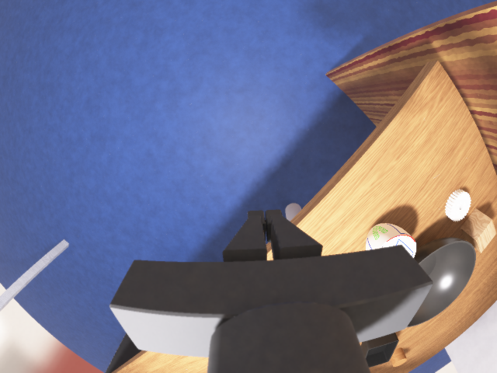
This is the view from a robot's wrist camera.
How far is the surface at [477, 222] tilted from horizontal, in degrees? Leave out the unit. 90
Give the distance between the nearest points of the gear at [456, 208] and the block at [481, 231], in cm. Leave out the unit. 3.2
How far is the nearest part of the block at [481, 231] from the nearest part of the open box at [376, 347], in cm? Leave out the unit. 24.3
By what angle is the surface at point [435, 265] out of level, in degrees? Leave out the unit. 5
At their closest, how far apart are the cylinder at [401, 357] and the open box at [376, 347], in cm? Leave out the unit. 3.7
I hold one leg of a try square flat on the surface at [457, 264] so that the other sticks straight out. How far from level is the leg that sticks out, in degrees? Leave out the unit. 37
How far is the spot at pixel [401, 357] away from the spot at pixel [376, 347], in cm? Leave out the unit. 9.3
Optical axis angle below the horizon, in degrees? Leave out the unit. 70
